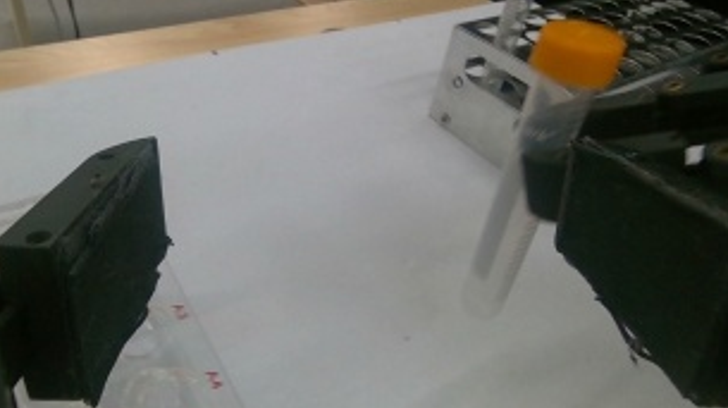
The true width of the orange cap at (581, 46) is 20 mm.
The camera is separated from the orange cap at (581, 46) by 134 mm.
